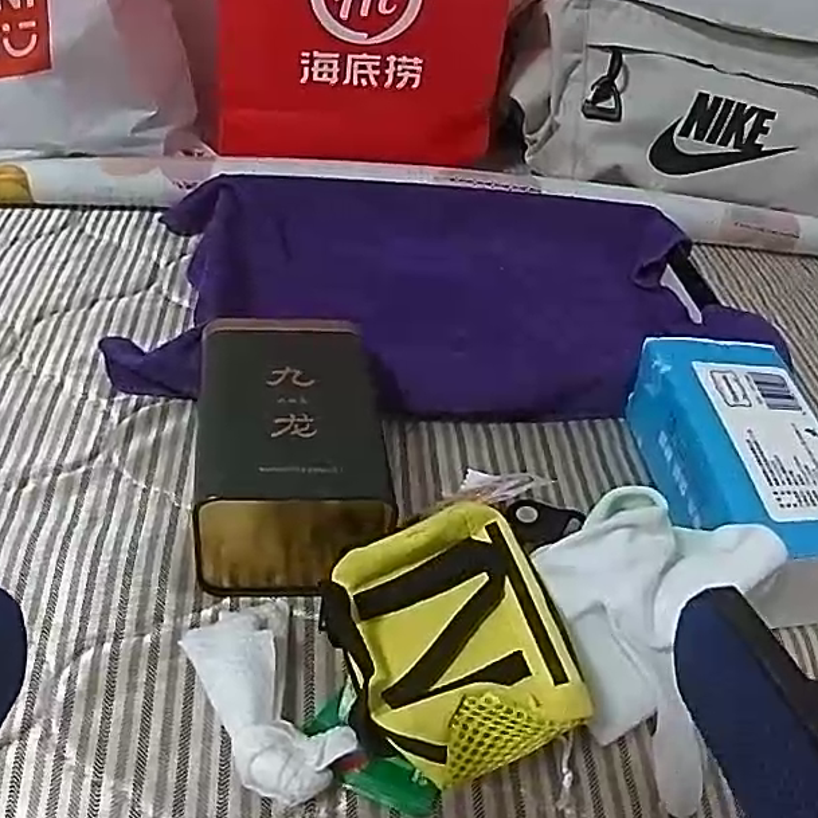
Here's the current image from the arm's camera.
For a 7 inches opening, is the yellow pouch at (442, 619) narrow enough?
yes
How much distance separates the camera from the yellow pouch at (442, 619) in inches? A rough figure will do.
11 inches
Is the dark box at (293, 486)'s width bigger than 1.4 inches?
yes
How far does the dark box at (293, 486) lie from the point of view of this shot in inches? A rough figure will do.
12 inches
